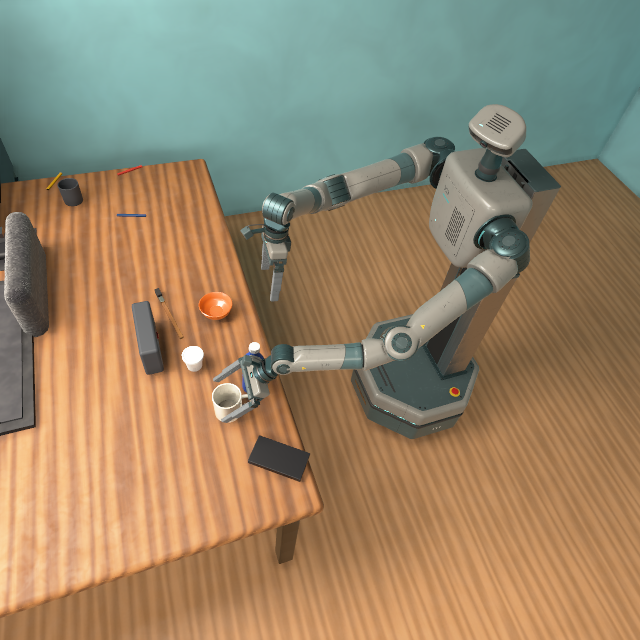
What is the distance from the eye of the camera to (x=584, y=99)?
3.587 meters

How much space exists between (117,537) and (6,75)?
207.7 centimetres

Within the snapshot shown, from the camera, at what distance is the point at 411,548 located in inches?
85.57

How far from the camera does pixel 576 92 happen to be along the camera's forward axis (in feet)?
11.521

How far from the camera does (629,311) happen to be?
10.268 ft

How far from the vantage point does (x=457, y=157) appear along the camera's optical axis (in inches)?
64.68

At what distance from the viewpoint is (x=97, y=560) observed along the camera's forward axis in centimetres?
137.2

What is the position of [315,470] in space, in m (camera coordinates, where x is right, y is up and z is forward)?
(-0.020, -0.681, 2.345)

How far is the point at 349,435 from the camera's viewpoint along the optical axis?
2465 mm

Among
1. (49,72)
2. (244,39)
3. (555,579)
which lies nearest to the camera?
(555,579)

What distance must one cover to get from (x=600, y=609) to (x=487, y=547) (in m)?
0.480

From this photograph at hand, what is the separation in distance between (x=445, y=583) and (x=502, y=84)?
2.867 metres

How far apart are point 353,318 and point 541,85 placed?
2.016m

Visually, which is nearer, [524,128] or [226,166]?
[524,128]

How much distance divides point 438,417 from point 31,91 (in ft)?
7.826

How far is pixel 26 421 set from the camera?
61.90 inches

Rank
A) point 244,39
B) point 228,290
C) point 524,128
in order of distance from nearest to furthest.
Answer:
point 524,128, point 228,290, point 244,39

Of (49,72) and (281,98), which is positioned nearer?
(49,72)

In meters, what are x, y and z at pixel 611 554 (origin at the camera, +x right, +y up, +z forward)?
(1.256, -1.011, 2.232)

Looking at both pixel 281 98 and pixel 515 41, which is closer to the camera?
pixel 281 98

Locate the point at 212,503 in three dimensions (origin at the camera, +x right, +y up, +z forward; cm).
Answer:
(-30.9, -52.8, 148.9)

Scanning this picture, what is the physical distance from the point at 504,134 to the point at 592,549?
183.8cm

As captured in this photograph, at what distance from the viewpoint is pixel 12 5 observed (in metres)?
2.112
